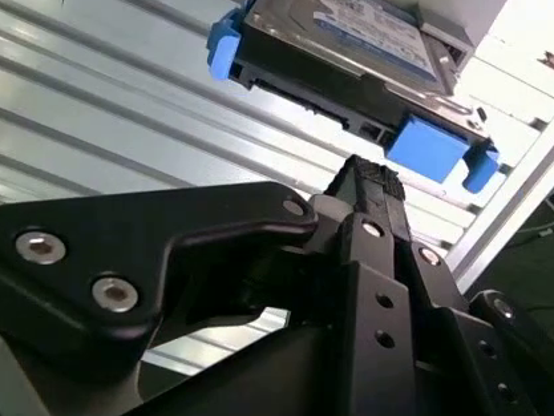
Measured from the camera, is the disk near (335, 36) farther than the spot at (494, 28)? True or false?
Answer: False
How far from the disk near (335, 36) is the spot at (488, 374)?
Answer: About 0.16 metres
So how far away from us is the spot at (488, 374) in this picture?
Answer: About 0.09 metres
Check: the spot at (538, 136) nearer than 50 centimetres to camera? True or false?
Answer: True
